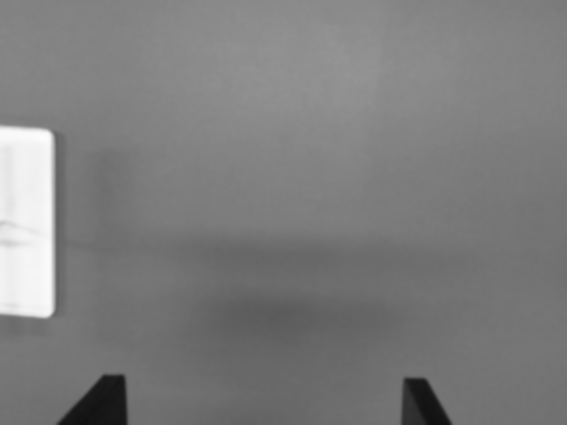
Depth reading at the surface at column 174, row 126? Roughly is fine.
The surface at column 174, row 126 sits about 57 centimetres away.
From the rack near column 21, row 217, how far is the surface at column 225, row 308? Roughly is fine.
About 28 centimetres apart.
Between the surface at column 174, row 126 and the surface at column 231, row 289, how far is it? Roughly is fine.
21 centimetres or so.
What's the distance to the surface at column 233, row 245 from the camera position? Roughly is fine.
The depth is 59 centimetres.
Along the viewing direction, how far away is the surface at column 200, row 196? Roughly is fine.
Approximately 58 centimetres.
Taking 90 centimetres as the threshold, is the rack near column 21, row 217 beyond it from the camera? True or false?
False
